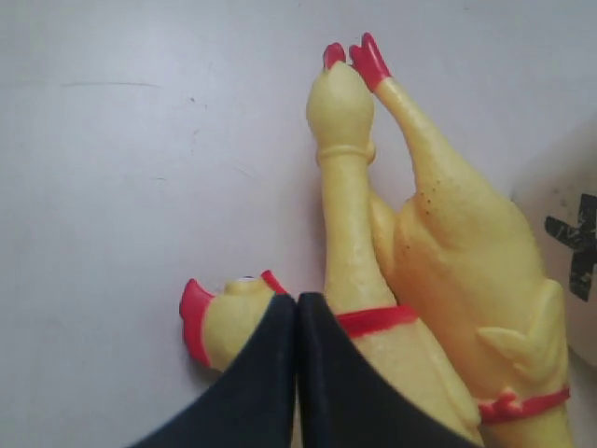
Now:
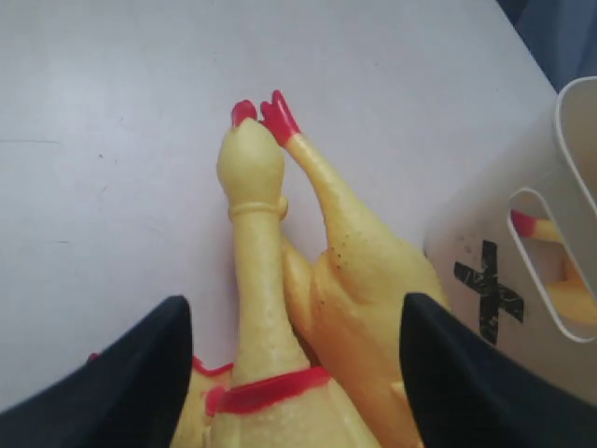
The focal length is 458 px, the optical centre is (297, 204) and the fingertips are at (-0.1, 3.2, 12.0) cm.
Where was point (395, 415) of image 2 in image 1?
[480, 359]
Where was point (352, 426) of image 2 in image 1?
[439, 363]
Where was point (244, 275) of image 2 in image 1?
[332, 216]
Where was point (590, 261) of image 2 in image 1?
out of view
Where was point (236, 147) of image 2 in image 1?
[327, 90]
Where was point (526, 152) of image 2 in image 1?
out of view
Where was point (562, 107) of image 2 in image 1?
out of view
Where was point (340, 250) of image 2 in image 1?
[430, 196]
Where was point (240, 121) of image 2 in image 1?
[331, 64]
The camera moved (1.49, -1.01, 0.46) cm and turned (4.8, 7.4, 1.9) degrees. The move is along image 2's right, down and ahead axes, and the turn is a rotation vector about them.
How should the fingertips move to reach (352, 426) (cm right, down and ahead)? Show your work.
In image 1: (439, 363)
Lens distortion: small
With the camera's turn undone = (439, 363) rotated by (-4.8, -7.4, -1.9) degrees = (386, 398)
Parallax in x = 386 - 352 = 34 px
Pixels from centre = 386 - 297 = 89 px
Depth = (focal length * move right - pixels from centre * move ahead) / parallax = (458 * 1.49 - 89 * 0.46) / 34 = (682.42 - 40.94) / 34 = 641.48 / 34 = 18.9 cm
Right of the camera: about 2.2 cm
Down from the camera: about 9.0 cm
Offset = (right, down, depth) - fingertips = (2.2, 9.0, 18.9) - (-0.1, 3.2, 12.0) = (2.3, 5.8, 6.9) cm
Between the fingers? no
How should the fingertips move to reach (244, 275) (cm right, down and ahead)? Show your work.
In image 1: (332, 216)
Lens distortion: small
With the camera's turn undone = (332, 216) rotated by (-4.8, -7.4, -1.9) degrees = (274, 254)
Parallax in x = 274 - 244 = 30 px
Pixels from centre = 274 - 297 = -23 px
Depth = (focal length * move right - pixels from centre * move ahead) / parallax = (458 * 1.49 - (-23) * 0.46) / 30 = (682.42 - (-10.58)) / 30 = 693 / 30 = 23.1 cm
Right of the camera = (x - centre x) * depth / focal length = (244 - 297) * 23.1 / 458 = -2.7 cm
Down from the camera = (y - centre y) * depth / focal length = (275 - 204) * 23.1 / 458 = 3.6 cm
Offset = (right, down, depth) - fingertips = (-2.7, 3.6, 23.1) - (-0.1, 3.2, 12.0) = (-2.6, 0.4, 11.1) cm
Between the fingers? no
